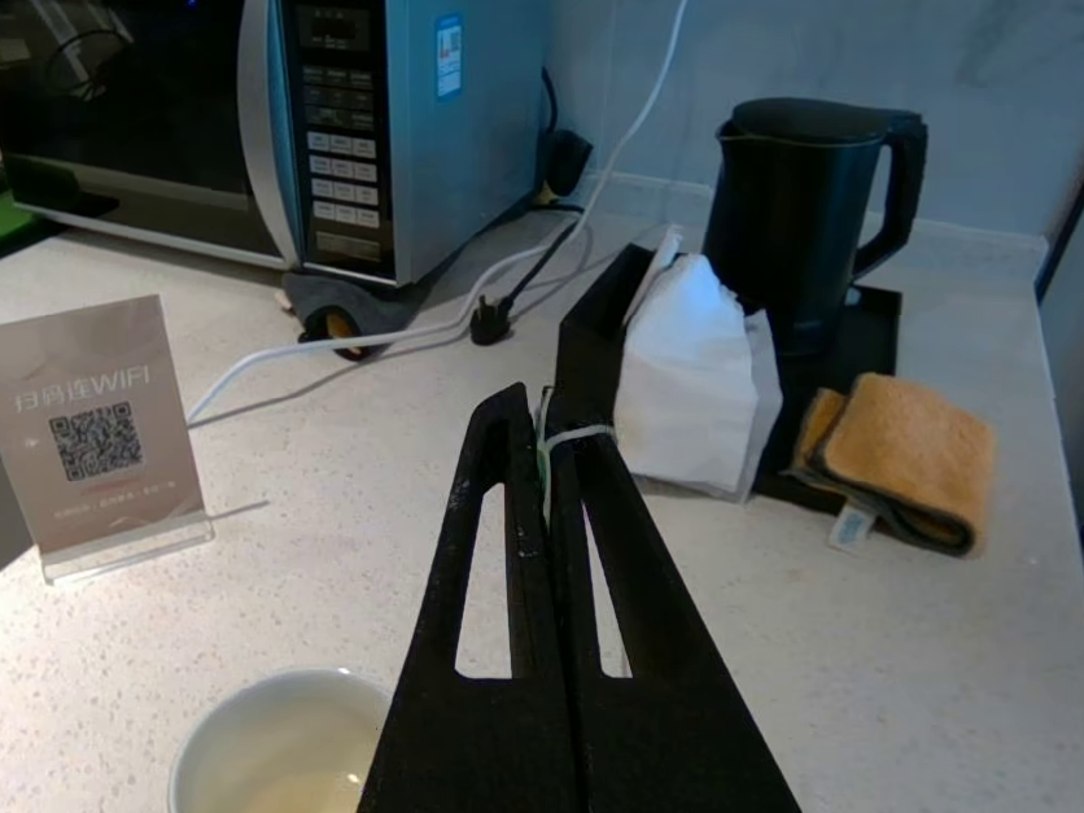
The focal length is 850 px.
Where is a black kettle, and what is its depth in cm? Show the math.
Position in the image: (786, 253)
Edge pixels: (793, 354), (827, 101)
Size in pixels = sqrt((827 - 793)^2 + (354 - 101)^2) = 255 px
Physical size: about 19.8 cm
Depth = focal length * physical size / size in pixels = 850 * 19.8 / 255 = 66.0 cm
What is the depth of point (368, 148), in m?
0.674
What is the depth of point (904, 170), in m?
0.680
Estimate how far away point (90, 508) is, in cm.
49.7
